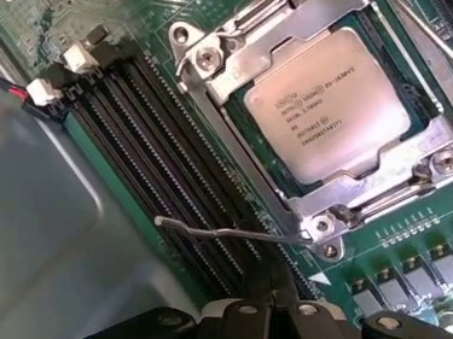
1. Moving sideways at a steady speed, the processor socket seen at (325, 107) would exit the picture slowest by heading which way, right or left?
left
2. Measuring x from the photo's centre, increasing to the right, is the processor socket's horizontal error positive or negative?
positive
